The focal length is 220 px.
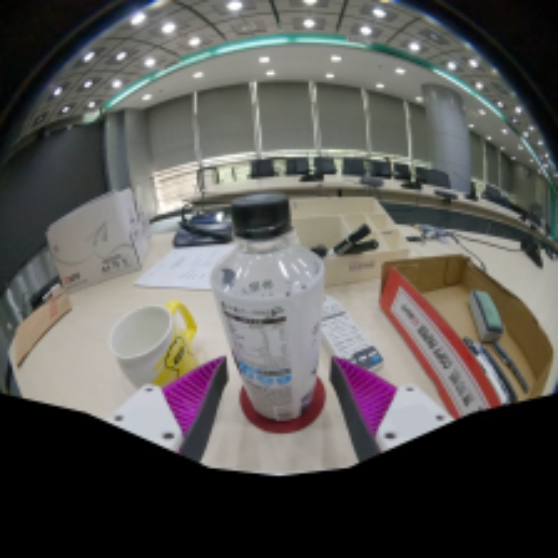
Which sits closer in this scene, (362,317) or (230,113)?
(362,317)

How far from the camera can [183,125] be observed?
3.697 meters

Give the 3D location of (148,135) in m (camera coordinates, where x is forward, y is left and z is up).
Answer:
(3.528, 3.118, 3.353)

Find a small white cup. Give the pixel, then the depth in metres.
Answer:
(148, 342), 0.219 metres

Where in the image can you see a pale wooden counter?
(100, 374)

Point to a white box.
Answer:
[95,237]

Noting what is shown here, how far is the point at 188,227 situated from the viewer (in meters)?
0.620

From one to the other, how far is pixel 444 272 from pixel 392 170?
554.8 centimetres

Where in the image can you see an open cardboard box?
(462,337)

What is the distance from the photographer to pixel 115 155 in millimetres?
2821

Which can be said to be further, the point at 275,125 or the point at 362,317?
the point at 275,125

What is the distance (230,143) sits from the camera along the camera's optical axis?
13.567 ft

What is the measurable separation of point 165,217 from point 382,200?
4.623 meters

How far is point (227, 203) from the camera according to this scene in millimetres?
1664

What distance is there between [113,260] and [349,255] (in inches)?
22.58

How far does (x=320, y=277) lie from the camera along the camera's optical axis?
114 millimetres

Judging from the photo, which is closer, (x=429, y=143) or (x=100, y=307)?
(x=100, y=307)

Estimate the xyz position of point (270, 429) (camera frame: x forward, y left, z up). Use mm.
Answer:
(172, 10, -146)

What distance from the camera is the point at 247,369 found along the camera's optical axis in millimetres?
134

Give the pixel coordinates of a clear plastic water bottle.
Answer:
[267,312]

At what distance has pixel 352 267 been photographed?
14.35 inches

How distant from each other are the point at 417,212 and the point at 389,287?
1.775 m
